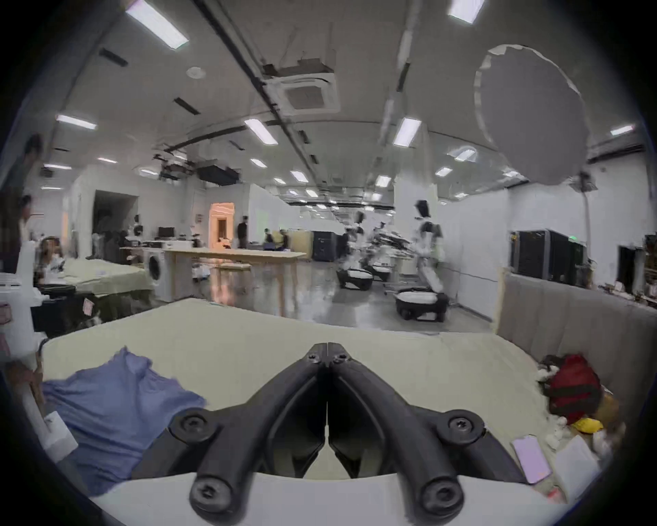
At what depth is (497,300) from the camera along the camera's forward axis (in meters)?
1.867

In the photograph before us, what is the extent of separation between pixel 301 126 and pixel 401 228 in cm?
504.1

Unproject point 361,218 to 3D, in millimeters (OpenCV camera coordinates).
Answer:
(656, -882, 3766)

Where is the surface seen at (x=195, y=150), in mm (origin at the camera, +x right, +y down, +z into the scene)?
(-5094, -4317, 5437)

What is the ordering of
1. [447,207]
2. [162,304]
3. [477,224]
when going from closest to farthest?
[162,304] < [477,224] < [447,207]

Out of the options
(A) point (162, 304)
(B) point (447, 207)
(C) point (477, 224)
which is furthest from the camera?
(B) point (447, 207)

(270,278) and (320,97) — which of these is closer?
(320,97)

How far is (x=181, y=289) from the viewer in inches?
88.15

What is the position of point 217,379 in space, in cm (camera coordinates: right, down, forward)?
(-33.8, 35.4, 45.8)

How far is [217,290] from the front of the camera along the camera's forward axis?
3077mm

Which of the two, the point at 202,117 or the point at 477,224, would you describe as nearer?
the point at 477,224

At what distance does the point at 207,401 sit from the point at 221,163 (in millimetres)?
7109

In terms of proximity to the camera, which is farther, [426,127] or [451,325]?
[426,127]

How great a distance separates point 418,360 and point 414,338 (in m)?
0.224

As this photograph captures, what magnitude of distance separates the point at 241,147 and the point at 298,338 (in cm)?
902.0

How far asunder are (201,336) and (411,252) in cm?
218.6

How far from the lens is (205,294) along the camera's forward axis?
2.748 meters

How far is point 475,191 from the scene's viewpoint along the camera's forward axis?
7075 millimetres

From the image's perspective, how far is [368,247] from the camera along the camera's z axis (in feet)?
12.155

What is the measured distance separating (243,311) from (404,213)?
5.544 meters

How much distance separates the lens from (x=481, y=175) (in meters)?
6.436

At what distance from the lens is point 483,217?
7.069 feet

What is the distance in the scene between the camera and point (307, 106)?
2623 millimetres
